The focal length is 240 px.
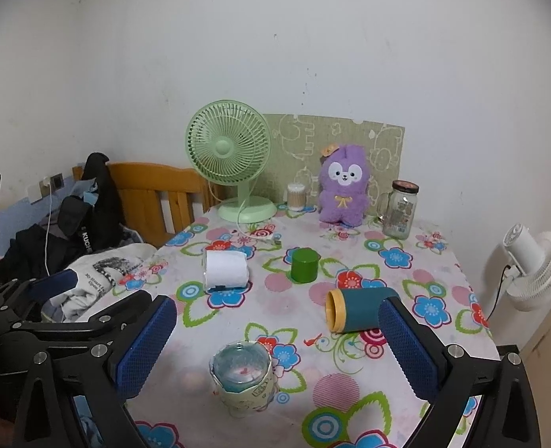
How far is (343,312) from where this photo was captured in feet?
0.99

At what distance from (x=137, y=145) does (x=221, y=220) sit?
0.55m

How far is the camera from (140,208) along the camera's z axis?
95.0cm

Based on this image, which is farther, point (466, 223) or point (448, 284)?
point (466, 223)

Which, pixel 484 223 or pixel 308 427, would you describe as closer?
pixel 308 427

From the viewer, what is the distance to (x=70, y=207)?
775 millimetres

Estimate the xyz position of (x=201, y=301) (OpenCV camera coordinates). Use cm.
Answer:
(-12.5, 13.0, 38.7)

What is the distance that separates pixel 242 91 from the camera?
2.199 feet

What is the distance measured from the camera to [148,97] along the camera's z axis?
0.75 metres

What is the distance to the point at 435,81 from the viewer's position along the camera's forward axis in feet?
1.63

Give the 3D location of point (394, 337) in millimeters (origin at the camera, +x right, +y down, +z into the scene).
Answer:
(53, 50, 91)

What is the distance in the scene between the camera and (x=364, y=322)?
11.95 inches

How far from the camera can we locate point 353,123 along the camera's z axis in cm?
62.9

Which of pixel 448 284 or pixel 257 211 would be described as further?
pixel 257 211

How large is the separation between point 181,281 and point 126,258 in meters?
0.36

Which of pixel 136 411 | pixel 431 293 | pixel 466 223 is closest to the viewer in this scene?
pixel 136 411

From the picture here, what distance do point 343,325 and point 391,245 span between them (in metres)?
0.33

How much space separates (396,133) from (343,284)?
46.5 cm

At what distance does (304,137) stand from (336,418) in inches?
26.61

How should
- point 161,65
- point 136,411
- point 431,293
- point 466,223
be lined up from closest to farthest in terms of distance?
point 136,411
point 431,293
point 466,223
point 161,65

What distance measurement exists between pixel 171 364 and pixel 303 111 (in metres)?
0.68

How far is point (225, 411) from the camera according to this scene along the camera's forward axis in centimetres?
21.4

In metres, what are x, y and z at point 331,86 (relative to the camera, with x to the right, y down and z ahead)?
(0.156, -0.389, 0.600)
